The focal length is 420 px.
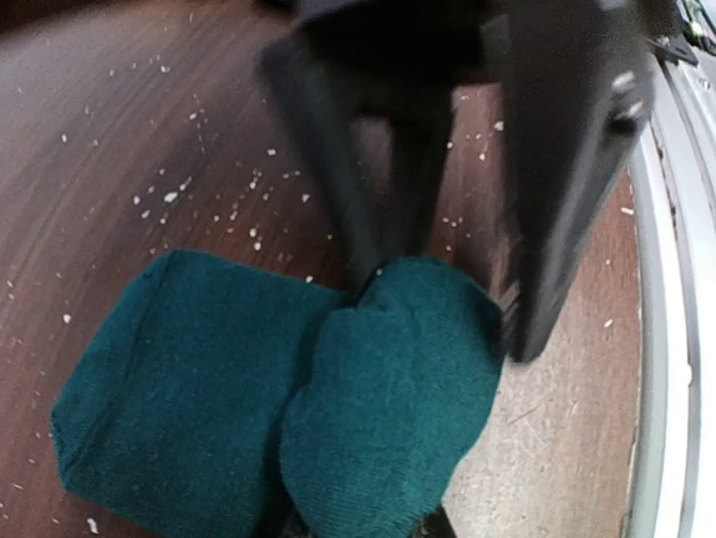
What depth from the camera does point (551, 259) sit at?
0.232ft

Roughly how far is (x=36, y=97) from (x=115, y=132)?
9.8cm

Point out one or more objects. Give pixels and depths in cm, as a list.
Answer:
- dark teal sock (191, 382): 11.2 cm

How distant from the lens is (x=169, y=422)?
10.5cm

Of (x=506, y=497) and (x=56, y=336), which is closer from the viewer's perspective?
(x=506, y=497)

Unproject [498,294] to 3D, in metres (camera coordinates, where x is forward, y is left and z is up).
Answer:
(0.133, -0.046, -0.008)

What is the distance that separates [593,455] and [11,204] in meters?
0.259

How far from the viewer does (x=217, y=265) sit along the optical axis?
13.2 cm

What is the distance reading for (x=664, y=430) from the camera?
107mm

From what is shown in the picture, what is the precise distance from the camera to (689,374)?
0.116m

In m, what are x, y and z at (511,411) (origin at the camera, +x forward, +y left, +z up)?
(0.113, -0.045, -0.042)

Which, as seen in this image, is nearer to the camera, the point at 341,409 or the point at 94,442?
the point at 341,409

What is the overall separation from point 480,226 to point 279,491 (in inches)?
4.30

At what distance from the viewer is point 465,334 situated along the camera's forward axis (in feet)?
0.304

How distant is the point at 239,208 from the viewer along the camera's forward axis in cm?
14.9

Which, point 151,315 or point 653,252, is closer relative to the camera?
point 151,315

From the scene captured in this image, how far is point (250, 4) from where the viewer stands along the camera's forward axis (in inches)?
9.33

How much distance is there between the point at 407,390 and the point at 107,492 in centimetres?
9.2
